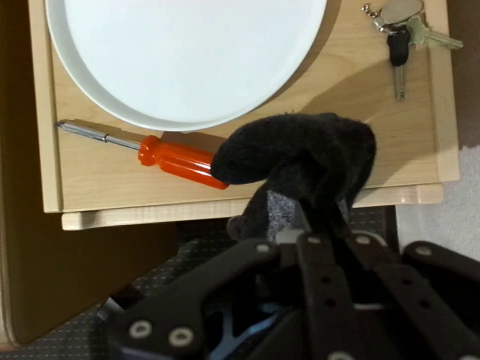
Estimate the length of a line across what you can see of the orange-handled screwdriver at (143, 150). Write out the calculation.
Physical size ≈ 2.3 cm
Opposite edges: (140, 161), (147, 137)
Size in pixels = √((147 - 140)² + (161 - 137)²) = 25 px
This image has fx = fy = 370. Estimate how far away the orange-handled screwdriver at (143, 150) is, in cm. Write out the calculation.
Depth = focal length × physical size / size in pixels = 370 × 2.3 / 25 = 34.0 cm
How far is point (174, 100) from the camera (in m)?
0.341
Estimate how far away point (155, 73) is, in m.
0.343
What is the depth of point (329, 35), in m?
0.331
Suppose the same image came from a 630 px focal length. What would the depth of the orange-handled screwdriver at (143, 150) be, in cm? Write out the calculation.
Depth = focal length × physical size / size in pixels = 630 × 2.3 / 25 = 58.0 cm
